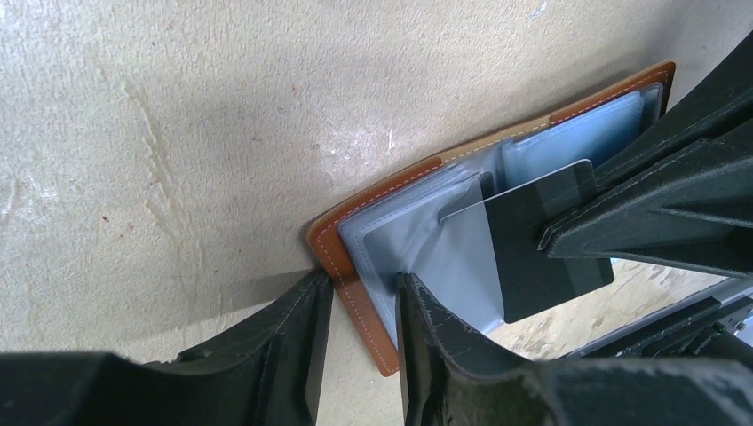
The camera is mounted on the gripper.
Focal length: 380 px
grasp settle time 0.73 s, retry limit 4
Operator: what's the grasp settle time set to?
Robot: The grasp settle time is 0.73 s.
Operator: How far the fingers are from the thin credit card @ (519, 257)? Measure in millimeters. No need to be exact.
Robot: around 66 millimetres
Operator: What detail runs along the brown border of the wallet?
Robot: A line of light-coloured stitching runs along it.
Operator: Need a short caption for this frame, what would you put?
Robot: A robot gripper handles a black card at an open wallet on a speckled surface.
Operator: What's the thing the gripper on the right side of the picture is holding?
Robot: It's a thin, flat black card.
